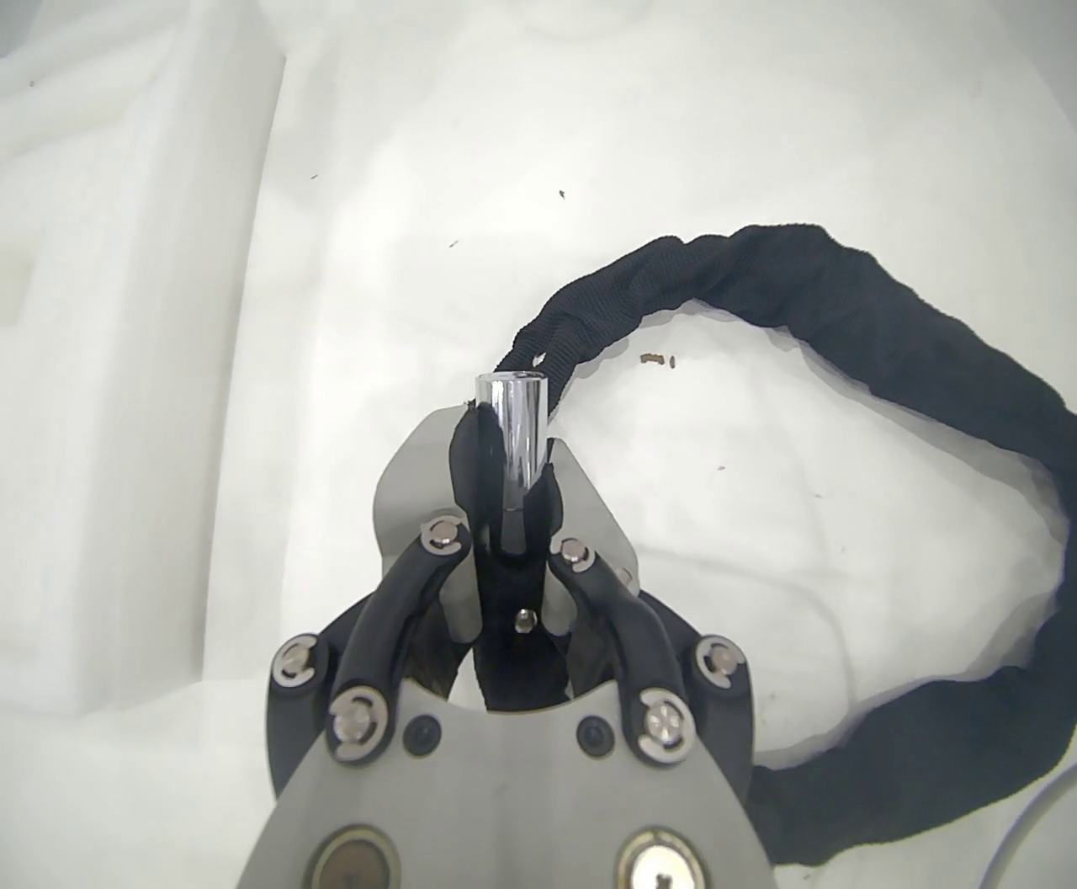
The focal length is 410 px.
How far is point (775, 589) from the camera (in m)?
0.121
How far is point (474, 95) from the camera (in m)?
0.168
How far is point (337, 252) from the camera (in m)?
0.163
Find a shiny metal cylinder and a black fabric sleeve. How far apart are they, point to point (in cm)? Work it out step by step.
Shiny metal cylinder: at (513, 429), depth ~ 10.1 cm
Black fabric sleeve: at (883, 337), depth ~ 11.8 cm
Difference across the image ~ 11.8 cm
Depth difference = 11.8 - 10.1 = 1.7 cm
Straight-line distance = sqrt(difference across the image**2 + depth difference**2) = sqrt(11.8**2 + 1.7**2) = 11.9 cm
